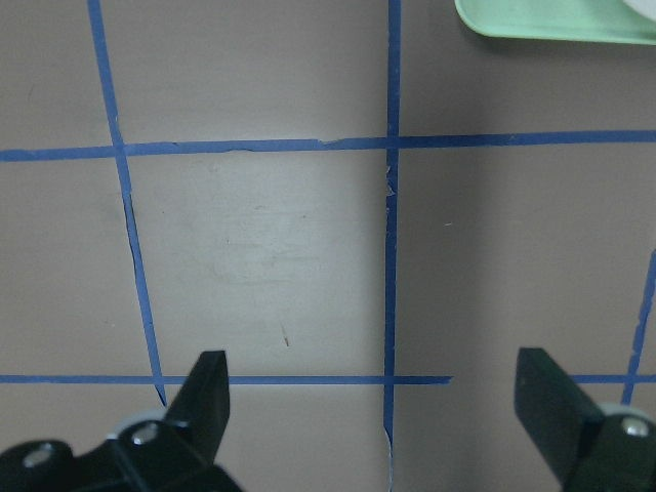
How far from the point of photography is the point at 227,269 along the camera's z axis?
452 mm

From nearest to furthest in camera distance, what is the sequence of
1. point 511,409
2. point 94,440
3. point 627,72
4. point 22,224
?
point 627,72 → point 22,224 → point 511,409 → point 94,440

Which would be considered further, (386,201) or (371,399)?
(371,399)

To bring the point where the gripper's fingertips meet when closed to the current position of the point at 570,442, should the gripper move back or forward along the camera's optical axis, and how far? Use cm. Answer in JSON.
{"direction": "back", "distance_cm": 5.0}

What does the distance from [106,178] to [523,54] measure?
0.370 m

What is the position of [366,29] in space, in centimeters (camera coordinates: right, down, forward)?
(2.4, -17.1, 38.0)

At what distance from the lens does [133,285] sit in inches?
18.22

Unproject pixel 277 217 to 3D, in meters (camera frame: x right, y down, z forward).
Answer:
(-0.053, -0.024, 0.434)

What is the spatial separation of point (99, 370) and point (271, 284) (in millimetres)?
210

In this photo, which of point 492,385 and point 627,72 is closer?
point 627,72

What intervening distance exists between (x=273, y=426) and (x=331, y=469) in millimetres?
84

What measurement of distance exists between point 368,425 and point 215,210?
0.899 feet

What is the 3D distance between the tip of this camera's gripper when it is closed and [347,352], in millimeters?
326

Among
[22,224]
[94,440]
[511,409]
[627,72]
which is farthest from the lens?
[94,440]

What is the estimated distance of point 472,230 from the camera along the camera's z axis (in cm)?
43.1

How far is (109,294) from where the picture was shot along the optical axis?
1.533 feet

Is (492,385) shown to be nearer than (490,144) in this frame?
No

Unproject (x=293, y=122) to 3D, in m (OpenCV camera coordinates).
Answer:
(-0.036, -0.103, 0.406)

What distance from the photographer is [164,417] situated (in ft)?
0.355

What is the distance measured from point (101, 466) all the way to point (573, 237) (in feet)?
1.398

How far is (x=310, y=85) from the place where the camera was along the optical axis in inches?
15.58

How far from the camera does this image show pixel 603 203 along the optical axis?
41.9 cm

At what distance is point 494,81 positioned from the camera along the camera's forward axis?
38.9 cm

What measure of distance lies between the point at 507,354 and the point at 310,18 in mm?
356

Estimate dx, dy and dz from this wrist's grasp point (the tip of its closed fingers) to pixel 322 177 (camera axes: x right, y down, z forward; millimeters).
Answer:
(-24, -97, 261)

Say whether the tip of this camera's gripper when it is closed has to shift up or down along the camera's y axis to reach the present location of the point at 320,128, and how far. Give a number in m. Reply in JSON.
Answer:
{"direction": "up", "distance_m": 0.137}

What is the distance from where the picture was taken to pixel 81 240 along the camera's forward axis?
1.475ft
